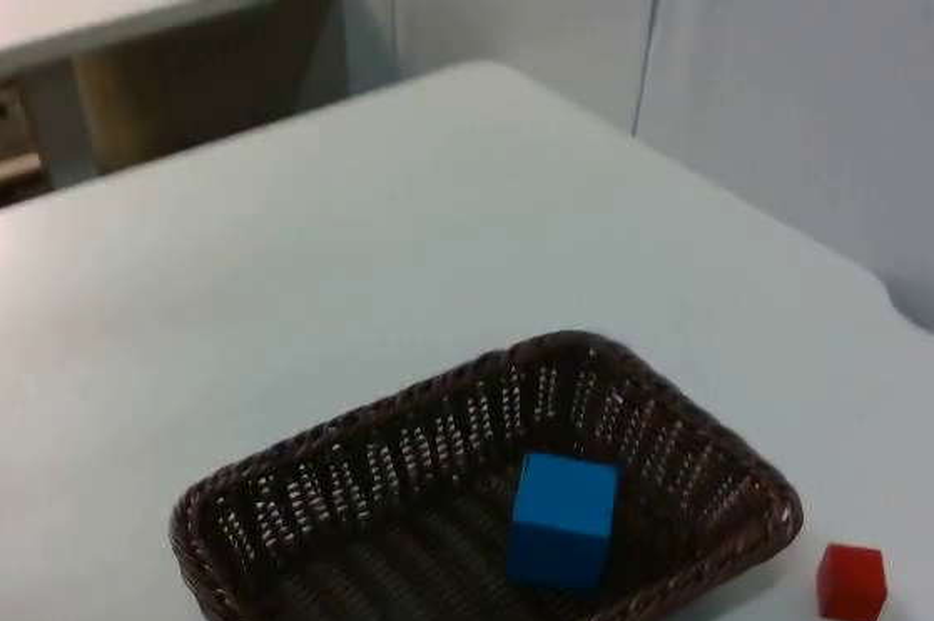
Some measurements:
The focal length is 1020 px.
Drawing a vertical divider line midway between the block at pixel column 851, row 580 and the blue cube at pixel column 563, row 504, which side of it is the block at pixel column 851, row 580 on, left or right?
right
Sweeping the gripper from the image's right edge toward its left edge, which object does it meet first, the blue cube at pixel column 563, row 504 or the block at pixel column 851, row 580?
the block
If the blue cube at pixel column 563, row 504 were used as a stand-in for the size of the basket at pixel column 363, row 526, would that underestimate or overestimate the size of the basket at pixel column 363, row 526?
underestimate
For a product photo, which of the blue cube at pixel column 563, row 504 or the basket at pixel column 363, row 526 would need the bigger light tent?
the basket
